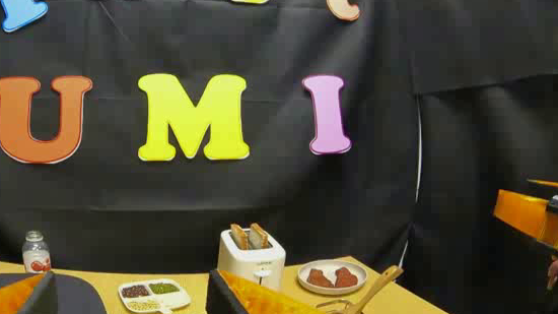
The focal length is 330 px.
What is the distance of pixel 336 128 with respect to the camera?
1036 mm

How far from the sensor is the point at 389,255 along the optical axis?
3.389 ft

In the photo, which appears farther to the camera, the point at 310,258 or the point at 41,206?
the point at 310,258

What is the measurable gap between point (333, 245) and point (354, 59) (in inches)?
26.53

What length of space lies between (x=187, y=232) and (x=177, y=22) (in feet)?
2.292

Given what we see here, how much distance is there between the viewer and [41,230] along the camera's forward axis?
70.0 centimetres

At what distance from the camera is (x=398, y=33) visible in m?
1.075

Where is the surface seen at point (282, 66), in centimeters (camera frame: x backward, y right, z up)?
(-97.8, 2.4, 31.0)

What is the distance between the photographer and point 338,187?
3.392 ft

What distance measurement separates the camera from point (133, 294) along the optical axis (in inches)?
24.88

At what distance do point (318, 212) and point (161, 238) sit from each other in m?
0.486

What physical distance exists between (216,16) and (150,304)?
90.1 cm

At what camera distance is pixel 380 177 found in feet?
3.408

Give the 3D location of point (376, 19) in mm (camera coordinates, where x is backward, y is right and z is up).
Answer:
(-1074, 410, 535)

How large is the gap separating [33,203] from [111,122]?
349 millimetres

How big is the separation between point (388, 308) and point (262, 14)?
991 millimetres

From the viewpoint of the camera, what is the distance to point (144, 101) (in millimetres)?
824

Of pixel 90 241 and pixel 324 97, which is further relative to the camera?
pixel 324 97

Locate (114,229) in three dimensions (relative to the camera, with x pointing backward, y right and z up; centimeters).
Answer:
(-79.5, -44.0, -23.8)

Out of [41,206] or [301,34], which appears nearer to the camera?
[41,206]

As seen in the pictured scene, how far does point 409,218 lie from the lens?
103.3cm
